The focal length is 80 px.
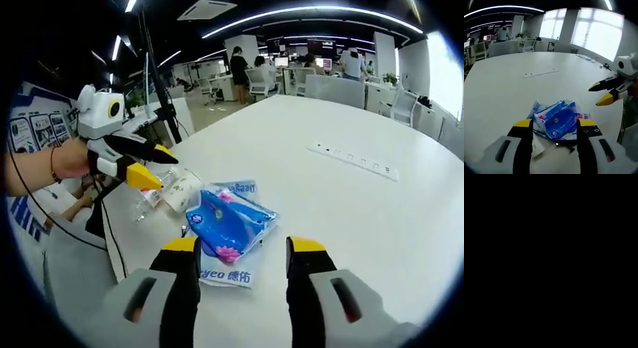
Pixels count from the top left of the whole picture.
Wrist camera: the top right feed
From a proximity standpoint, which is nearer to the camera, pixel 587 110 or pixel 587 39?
pixel 587 110

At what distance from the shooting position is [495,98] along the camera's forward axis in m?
0.262

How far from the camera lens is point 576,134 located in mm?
185

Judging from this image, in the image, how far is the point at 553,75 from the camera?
50.3 centimetres

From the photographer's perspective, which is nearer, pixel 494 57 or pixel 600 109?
pixel 600 109

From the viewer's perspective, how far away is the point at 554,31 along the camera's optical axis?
2947mm

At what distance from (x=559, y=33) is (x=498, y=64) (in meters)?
3.316

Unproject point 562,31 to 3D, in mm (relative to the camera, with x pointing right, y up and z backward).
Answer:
(462, 2297, -2562)

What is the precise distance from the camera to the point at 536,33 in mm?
3932

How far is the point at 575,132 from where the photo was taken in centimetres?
19.0

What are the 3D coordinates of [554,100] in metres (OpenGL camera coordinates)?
(0.015, -0.059, -0.326)

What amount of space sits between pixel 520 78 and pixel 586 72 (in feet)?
2.035

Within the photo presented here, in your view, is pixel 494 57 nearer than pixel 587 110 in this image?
No

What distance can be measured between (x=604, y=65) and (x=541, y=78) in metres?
1.554

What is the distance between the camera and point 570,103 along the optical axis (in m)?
0.256

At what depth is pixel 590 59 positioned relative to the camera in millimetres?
1459

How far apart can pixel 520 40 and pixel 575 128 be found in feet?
10.639
